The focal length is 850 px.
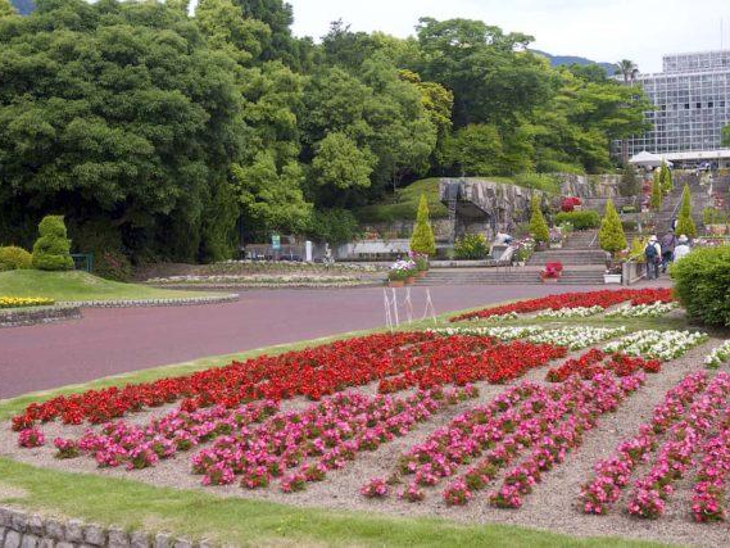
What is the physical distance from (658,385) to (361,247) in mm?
41976

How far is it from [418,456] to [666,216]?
2033 inches

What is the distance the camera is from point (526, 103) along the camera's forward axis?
5920cm

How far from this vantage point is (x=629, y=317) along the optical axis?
16.1 metres

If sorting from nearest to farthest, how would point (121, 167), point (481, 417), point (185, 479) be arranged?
point (185, 479), point (481, 417), point (121, 167)

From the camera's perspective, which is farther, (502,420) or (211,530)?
(502,420)

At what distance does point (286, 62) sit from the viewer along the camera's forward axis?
52.1 m

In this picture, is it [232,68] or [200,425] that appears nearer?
[200,425]

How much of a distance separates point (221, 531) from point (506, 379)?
5.10m

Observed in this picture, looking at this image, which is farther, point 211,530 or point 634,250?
point 634,250

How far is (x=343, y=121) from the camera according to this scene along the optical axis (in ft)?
163

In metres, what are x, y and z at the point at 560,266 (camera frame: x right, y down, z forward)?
(7.74, -0.31, 33.64)

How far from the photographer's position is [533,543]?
4866 millimetres

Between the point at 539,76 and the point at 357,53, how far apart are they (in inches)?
489

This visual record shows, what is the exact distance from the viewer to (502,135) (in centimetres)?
6056

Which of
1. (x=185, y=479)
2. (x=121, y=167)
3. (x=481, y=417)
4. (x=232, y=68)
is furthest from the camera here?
(x=232, y=68)

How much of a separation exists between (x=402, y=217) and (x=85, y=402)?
43.1 m

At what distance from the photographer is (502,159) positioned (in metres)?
58.4

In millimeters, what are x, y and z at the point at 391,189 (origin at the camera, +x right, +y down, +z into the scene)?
(1900, -5947, 59907)

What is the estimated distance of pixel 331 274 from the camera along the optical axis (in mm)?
38099

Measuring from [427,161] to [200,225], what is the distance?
20.1 metres

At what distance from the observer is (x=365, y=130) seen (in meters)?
48.7

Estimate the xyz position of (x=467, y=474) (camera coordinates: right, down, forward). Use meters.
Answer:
(0.73, 1.42, 6.05)
